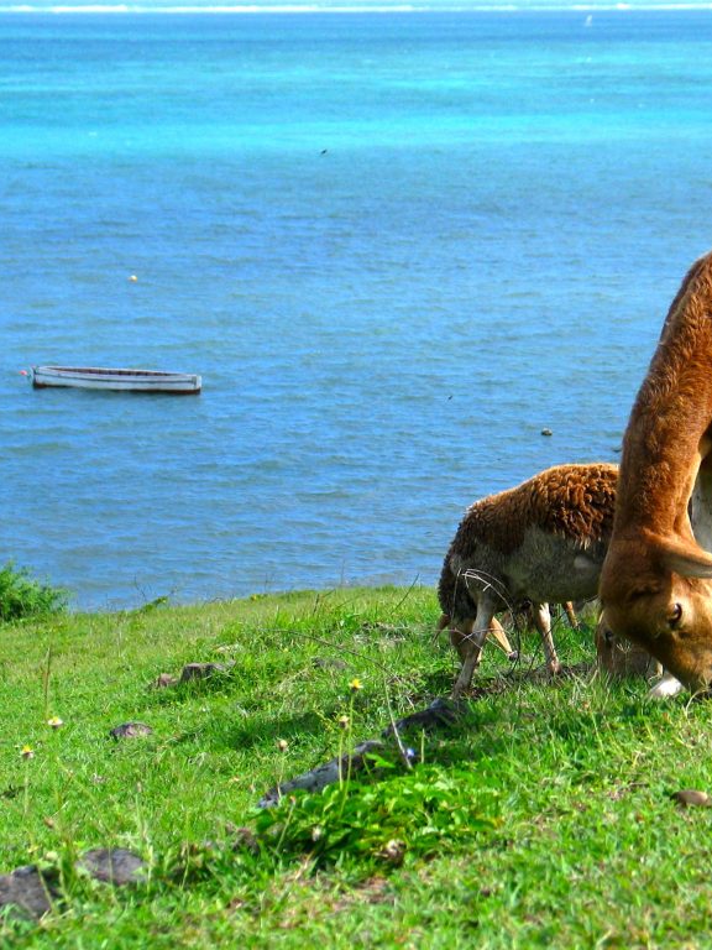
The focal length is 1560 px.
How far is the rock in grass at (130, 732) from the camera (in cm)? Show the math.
Opposite edges: (109, 734), (151, 728)
True size ≈ 29.4 cm
Size in the image = sqrt((151 - 109)^2 + (734 - 728)^2) = 42 px
Distance from the camera = focal length * true size / size in the image = 1560 * 29.4 / 42 = 1092.0 cm
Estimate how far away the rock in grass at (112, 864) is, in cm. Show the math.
Opposite edges: (80, 866), (145, 866)
True size ≈ 25.1 cm
Size in the image = 145 - 80 = 65 px
Distance from the camera = focal length * true size / size in the image = 1560 * 25.1 / 65 = 602.4 cm
